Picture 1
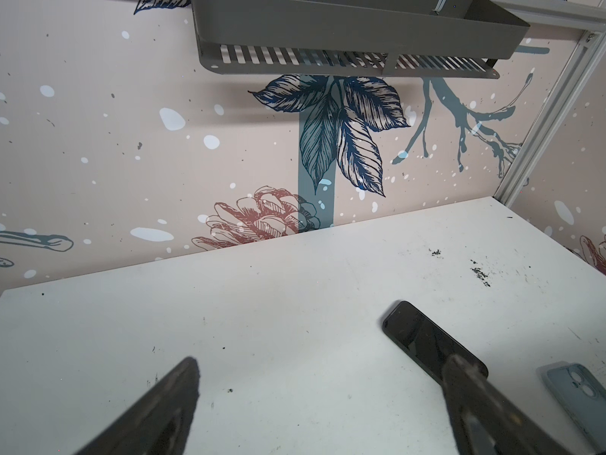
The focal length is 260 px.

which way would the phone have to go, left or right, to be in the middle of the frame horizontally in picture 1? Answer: Left
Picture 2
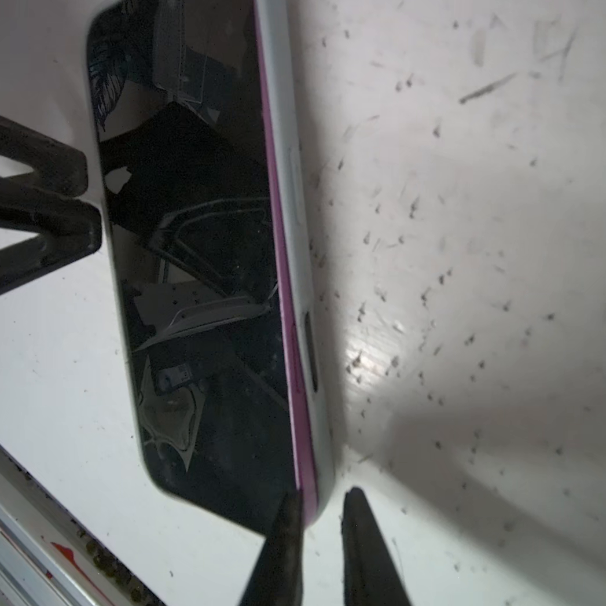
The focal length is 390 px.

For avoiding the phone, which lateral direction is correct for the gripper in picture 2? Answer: Right
